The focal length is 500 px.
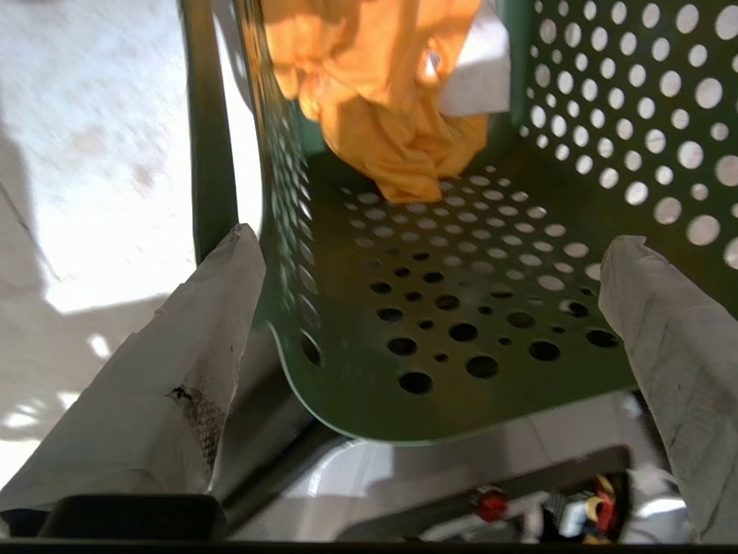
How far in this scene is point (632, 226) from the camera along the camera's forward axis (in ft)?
0.887

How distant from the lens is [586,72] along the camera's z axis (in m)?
0.293

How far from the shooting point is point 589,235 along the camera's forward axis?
0.288m

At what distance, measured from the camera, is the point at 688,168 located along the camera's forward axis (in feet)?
0.773

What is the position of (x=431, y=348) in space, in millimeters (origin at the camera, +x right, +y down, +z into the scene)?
(30, 34, 232)

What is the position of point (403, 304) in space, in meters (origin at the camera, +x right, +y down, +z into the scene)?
(0.018, 0.014, 0.252)

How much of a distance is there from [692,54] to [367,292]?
7.60 inches

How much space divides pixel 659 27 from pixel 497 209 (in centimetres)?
13.1

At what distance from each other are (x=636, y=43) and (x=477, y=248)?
136 millimetres

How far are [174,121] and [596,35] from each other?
0.370 meters

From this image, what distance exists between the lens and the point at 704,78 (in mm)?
221

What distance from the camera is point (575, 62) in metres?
0.302

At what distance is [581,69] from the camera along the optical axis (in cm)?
29.6

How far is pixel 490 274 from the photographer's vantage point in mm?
271

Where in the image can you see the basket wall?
(434, 385)
